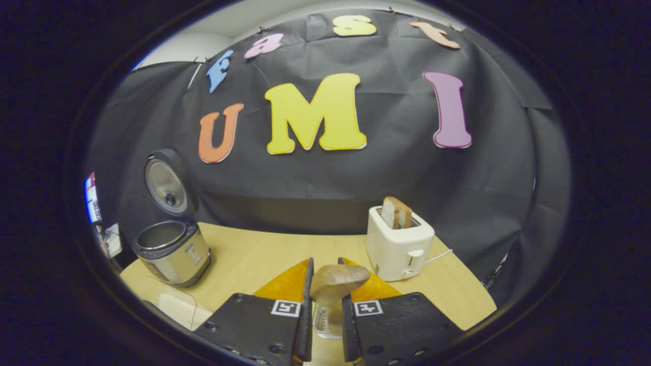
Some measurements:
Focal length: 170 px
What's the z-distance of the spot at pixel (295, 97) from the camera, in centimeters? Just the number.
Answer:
48.8
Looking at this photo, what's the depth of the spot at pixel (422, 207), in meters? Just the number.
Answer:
0.490
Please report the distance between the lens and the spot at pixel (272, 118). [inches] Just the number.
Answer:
21.1
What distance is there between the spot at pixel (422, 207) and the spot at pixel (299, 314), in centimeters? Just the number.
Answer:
55.1
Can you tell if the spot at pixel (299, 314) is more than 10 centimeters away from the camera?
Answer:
No.
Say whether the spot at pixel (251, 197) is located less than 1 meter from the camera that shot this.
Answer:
Yes.
